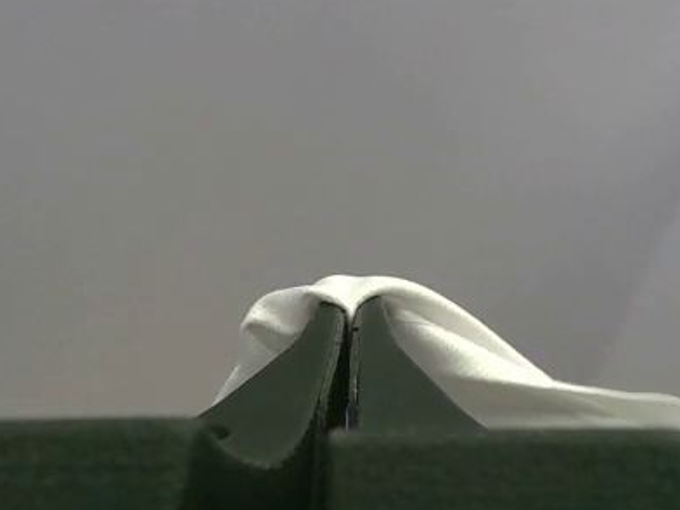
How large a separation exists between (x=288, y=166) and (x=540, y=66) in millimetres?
303

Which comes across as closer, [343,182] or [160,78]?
[160,78]

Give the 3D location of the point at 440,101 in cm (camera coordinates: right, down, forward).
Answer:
(11.0, -16.9, 72.9)

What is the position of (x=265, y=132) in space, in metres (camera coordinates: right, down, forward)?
(-0.077, -0.128, 0.705)

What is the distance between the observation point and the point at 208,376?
32.87 inches

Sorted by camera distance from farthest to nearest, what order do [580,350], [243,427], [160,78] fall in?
[580,350] → [160,78] → [243,427]

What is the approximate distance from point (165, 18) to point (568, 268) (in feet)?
1.909

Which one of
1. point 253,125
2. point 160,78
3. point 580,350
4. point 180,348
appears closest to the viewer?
point 160,78

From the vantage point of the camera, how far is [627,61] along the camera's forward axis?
2.499 ft

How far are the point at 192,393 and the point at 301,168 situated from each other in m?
0.313

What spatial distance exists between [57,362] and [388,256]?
38.8cm

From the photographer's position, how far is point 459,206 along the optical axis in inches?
31.33

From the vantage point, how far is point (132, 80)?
25.44 inches

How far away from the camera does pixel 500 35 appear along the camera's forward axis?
0.708 meters

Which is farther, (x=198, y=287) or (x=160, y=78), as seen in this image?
(x=198, y=287)

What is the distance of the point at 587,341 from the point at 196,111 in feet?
2.061

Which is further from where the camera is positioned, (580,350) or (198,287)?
(580,350)

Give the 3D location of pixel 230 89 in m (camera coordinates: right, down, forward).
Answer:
(-0.108, -0.166, 0.675)

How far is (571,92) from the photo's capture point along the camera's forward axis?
0.763m

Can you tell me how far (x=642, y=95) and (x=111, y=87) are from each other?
1.973 ft

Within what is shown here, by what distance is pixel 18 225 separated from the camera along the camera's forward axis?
68.5 centimetres

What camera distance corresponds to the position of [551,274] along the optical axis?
2.887 ft

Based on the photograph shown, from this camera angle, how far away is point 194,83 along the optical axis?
2.175ft
